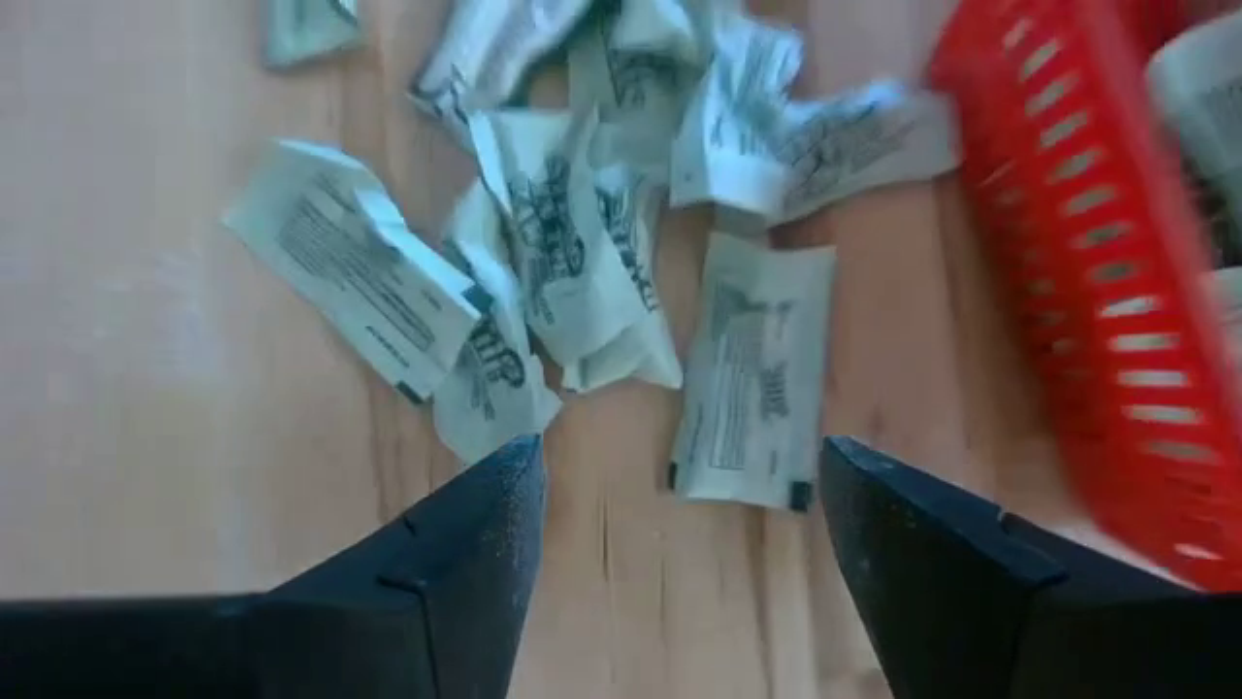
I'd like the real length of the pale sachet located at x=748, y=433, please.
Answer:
approx. 59 millimetres
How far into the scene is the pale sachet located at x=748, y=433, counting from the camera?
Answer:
approx. 146 millimetres
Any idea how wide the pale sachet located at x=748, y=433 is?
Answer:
approx. 33 millimetres
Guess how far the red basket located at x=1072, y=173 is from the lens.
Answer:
approx. 119 millimetres
